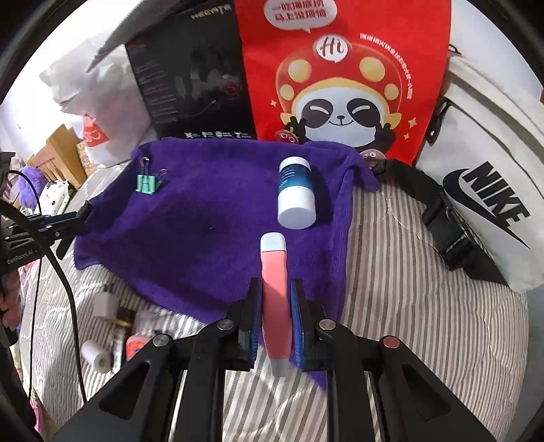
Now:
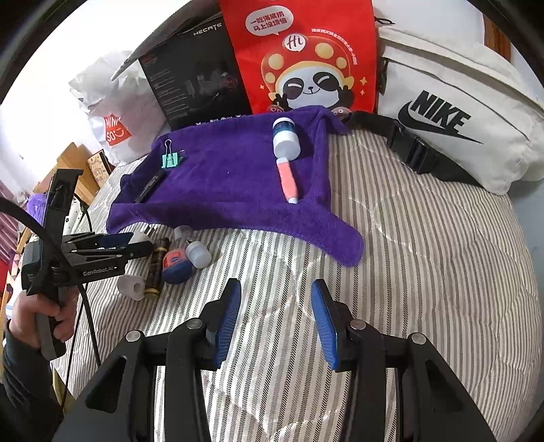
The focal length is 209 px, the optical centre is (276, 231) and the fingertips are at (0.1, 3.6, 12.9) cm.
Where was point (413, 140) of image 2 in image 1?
[460, 231]
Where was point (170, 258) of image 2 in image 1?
[133, 348]
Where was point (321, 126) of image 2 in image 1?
[347, 181]
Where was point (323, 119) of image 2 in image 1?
[351, 171]
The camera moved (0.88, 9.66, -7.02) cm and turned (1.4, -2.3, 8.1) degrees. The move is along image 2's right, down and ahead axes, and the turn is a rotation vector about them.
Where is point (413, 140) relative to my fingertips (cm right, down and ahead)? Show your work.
Same point in image 1: (460, 231)
Lens distortion: too large to triangulate
Depth ≈ 21.4 cm
Right of the camera ≈ 18.1 cm
Down from the camera ≈ -12.0 cm
Offset = (right, down, depth) - fingertips = (18.1, -12.0, 21.4) - (0.1, 3.6, 12.9) = (18.0, -15.6, 8.5) cm
Between the fingers? no
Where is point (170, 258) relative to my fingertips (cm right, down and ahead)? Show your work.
Same point in image 1: (133, 348)
Lens distortion: too large to triangulate
Depth ≈ 20.9 cm
Right of the camera ≈ -11.8 cm
Down from the camera ≈ 3.1 cm
Offset = (right, down, depth) - fingertips = (-11.8, 3.1, 20.9) - (0.1, 3.6, 12.9) = (-11.9, -0.5, 8.0) cm
Between the fingers? no
